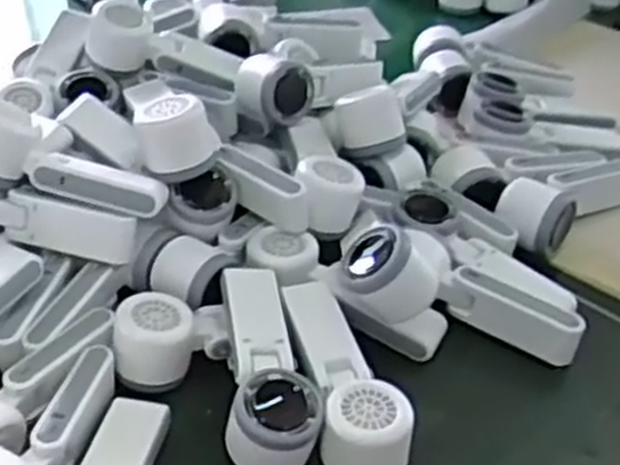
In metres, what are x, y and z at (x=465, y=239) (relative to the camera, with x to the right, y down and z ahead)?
(0.131, 0.006, 0.783)

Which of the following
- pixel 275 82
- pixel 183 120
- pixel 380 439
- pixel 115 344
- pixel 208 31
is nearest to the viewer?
pixel 380 439

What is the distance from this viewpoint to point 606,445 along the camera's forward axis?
63.8 cm

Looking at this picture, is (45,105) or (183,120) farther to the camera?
(45,105)

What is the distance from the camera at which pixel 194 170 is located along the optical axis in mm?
720

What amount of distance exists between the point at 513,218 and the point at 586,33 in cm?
50.5

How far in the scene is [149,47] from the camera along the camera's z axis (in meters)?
0.85

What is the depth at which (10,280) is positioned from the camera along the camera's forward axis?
0.64 metres

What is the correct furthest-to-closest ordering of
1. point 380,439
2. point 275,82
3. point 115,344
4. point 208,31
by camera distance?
point 208,31 > point 275,82 > point 115,344 > point 380,439

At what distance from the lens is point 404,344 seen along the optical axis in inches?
27.21

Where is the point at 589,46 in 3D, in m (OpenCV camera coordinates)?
(0.353, -0.236, 1.184)

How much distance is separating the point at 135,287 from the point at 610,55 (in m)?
0.72

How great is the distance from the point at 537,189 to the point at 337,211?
178mm

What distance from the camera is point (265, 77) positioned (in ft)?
2.64

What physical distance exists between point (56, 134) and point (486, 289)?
0.37 metres

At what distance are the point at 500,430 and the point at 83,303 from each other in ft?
1.04

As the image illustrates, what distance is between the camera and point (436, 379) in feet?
2.25

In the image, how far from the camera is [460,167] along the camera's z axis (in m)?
0.84

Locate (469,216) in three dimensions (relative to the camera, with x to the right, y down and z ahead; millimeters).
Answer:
(135, -13, 780)

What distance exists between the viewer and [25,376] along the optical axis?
592mm

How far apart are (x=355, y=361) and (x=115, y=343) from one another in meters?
0.17

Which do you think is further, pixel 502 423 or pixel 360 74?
pixel 360 74

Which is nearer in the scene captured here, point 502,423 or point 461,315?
point 502,423
